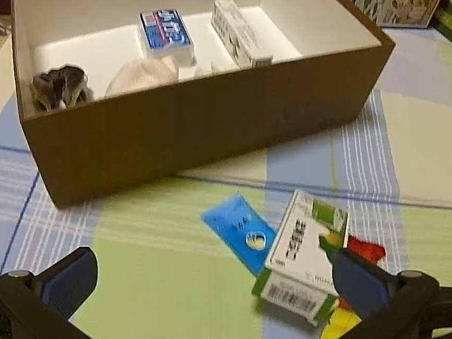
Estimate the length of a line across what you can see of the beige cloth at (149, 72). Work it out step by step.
Actual size: about 6.5 cm
Edge pixels: (109, 82), (174, 66)
Apparent size = sqrt((174 - 109)^2 + (82 - 66)^2) = 67 px
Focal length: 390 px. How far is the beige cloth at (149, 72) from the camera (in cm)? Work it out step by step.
Depth = focal length * actual size / apparent size = 390 * 6.5 / 67 = 37.8 cm
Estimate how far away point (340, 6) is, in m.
0.397
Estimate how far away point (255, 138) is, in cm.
36.9
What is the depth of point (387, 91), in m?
0.479
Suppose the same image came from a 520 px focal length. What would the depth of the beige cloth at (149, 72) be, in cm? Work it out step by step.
Depth = focal length * actual size / apparent size = 520 * 6.5 / 67 = 50.4 cm
